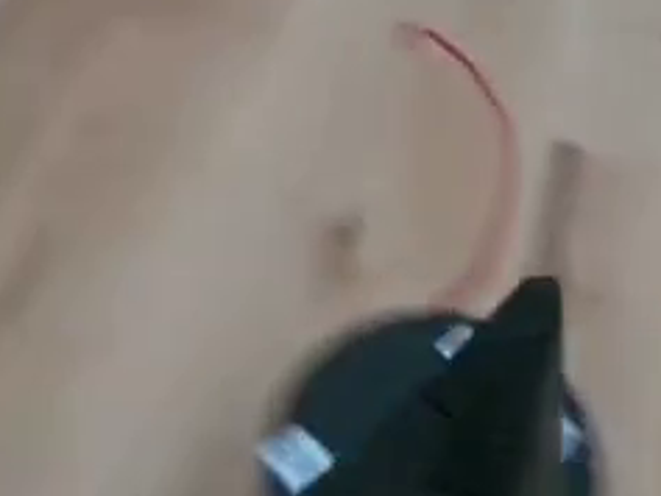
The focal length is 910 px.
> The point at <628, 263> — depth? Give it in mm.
Approximately 251 mm.
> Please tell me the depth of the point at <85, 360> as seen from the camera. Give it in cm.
That's 22.8 cm.
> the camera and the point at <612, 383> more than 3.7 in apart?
Yes
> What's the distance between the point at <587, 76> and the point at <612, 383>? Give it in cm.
Best guess: 10.8 cm.
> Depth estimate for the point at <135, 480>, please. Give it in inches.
Looks like 8.5 in.
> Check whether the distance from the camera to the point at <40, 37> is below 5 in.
No
